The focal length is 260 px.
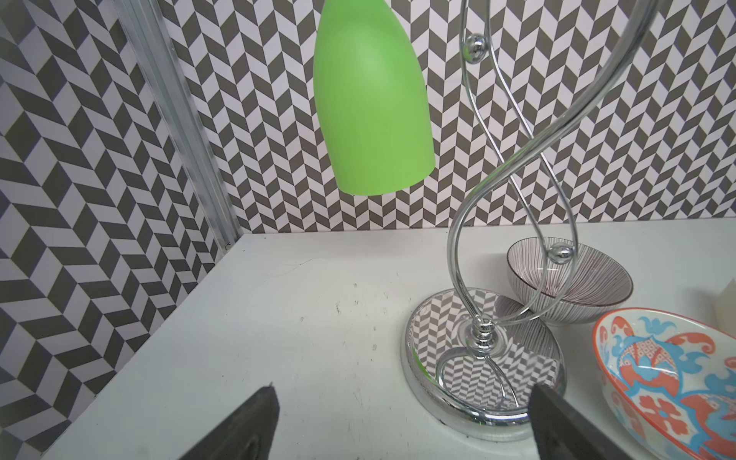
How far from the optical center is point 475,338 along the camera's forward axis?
263mm

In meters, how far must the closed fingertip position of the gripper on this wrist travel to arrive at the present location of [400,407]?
0.153

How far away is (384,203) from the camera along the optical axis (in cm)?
49.4

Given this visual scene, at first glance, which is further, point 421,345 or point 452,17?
point 452,17

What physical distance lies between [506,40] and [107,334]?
63.2 cm

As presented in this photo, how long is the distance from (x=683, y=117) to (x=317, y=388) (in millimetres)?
671

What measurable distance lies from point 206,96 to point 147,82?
0.069 meters

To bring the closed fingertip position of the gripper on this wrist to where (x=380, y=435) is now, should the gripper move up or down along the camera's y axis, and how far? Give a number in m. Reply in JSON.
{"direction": "down", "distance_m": 0.094}

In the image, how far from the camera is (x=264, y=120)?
16.38 inches

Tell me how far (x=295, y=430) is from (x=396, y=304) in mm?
160

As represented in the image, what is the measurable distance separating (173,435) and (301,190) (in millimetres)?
359

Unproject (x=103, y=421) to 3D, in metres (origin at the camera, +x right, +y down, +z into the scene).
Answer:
(-0.246, 0.147, 0.225)

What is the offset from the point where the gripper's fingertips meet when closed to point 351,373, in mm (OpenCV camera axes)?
(-31, 69, 154)

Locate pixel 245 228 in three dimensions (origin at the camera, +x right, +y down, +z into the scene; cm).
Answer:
(-27.3, -2.4, 50.9)

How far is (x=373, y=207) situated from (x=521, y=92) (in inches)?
11.79

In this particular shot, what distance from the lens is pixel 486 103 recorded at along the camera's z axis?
41.8 cm

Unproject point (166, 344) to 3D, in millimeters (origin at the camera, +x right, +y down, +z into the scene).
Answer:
(-244, 107, 287)

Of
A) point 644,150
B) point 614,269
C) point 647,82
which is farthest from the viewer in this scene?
point 644,150

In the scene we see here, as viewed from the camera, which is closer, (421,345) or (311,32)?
(421,345)

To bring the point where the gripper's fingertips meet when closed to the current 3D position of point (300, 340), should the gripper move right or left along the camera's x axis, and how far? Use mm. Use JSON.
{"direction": "left", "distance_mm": 91}

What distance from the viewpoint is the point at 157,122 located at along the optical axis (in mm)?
379

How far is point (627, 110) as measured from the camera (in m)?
0.421

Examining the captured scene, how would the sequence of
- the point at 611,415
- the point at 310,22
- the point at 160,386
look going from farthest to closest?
the point at 310,22 → the point at 160,386 → the point at 611,415

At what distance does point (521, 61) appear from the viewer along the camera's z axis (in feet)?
1.279

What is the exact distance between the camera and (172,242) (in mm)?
401

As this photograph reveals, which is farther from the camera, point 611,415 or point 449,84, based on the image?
point 449,84

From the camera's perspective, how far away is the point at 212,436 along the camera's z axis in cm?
6.6
